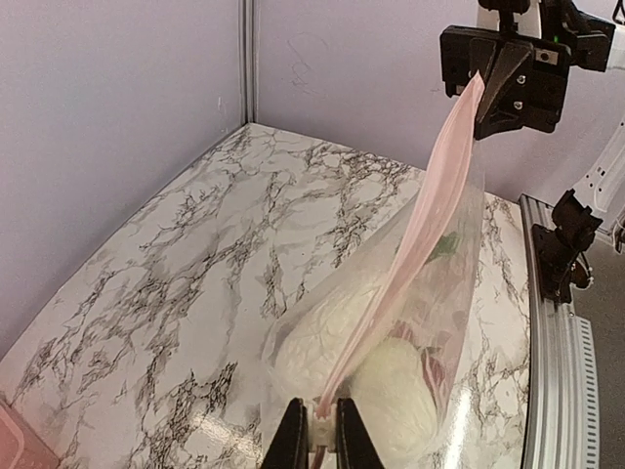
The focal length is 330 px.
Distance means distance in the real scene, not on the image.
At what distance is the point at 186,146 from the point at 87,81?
29.0 cm

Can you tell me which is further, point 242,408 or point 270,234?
point 270,234

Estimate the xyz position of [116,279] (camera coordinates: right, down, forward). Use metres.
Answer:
(-0.311, 0.060, 0.441)

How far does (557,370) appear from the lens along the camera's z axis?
37.8 cm

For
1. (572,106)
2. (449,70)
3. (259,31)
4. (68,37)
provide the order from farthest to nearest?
(259,31), (572,106), (68,37), (449,70)

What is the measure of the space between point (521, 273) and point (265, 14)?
2.549 ft

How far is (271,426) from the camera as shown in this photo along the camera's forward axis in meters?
0.325

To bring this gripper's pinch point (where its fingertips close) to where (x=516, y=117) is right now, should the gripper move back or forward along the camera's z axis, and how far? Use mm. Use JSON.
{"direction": "forward", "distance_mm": 108}

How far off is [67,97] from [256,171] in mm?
390

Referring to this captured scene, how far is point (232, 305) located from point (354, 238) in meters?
0.225

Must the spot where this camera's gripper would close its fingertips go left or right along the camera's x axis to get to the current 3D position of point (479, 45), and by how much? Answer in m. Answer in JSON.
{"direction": "right", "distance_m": 0.110}

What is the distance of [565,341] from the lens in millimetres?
412

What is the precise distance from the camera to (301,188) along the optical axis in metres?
0.624

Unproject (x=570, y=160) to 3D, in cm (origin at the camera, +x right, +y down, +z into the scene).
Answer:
(57.1, -18.2, 58.2)

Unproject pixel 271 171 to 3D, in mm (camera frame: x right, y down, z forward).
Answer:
(-95, -142, 658)

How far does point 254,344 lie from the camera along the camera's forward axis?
39.5cm

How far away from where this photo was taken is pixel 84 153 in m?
0.416

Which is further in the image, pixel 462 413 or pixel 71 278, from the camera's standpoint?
pixel 71 278

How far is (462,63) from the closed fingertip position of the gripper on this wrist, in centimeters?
24.6

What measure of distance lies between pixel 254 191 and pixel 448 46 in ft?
1.522

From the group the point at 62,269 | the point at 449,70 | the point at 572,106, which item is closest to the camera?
the point at 449,70

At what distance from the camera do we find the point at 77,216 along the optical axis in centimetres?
43.7

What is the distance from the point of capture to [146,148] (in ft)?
1.792

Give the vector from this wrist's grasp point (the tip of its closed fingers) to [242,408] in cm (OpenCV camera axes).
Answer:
(-8.8, 13.8, 24.3)

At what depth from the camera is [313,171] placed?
670 mm

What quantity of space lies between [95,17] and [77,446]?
1.893ft
